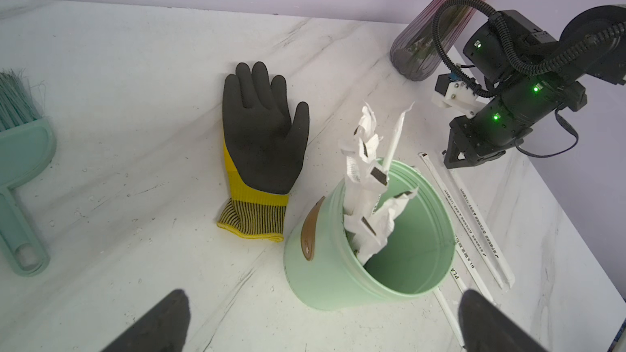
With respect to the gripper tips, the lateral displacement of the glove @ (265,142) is 3.2 inches to the left.
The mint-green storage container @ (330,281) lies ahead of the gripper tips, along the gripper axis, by 3.7 inches.
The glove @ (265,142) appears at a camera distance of 14.1 inches.
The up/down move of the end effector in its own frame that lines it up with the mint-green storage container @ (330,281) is 4.1 inches down.
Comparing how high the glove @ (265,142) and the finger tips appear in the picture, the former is higher.
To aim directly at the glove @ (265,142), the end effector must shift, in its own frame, down.
